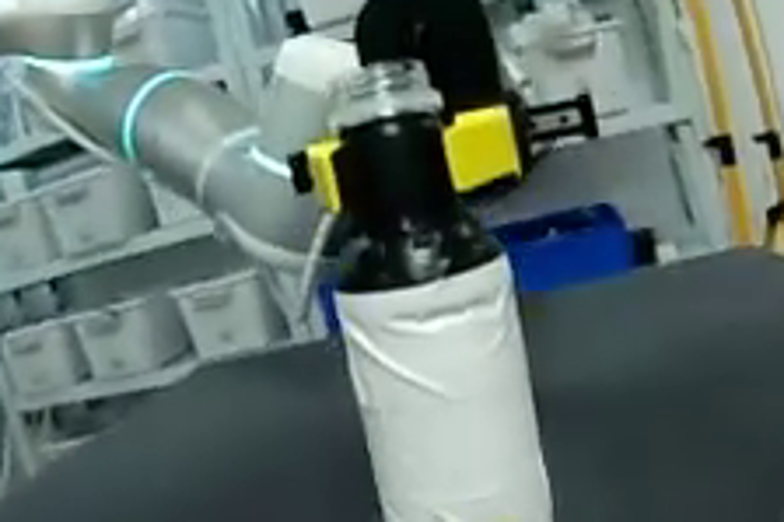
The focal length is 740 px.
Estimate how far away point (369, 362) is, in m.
0.24
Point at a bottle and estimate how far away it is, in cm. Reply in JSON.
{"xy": [432, 317], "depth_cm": 23.1}
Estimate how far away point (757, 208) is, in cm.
209.5
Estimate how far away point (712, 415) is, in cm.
36.2
